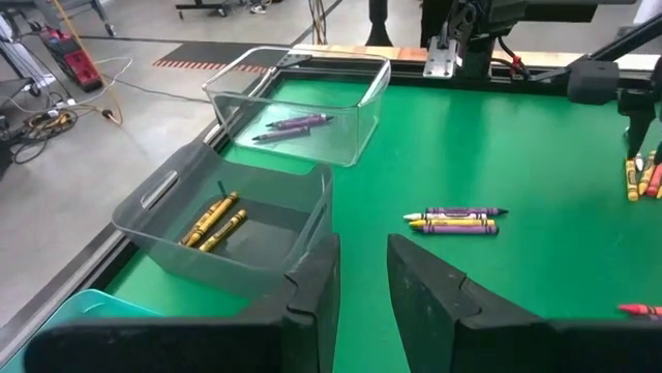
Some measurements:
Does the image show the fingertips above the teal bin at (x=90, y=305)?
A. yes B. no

A

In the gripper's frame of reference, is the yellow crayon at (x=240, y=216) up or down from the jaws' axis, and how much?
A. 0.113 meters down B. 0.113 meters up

A

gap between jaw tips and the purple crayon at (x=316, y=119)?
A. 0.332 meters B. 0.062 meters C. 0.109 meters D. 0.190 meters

A

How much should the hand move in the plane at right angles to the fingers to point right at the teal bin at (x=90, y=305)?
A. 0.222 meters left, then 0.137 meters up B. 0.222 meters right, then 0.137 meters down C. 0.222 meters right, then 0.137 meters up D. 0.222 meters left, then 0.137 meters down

D

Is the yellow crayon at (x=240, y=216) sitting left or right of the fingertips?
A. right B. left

B

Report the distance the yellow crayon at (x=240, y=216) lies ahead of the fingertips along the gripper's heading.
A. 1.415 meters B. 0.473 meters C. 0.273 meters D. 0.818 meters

C

